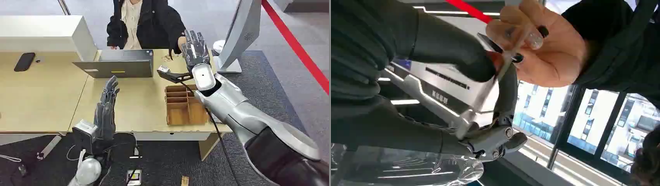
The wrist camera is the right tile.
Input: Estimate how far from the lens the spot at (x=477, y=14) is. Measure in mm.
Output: 1027 millimetres.
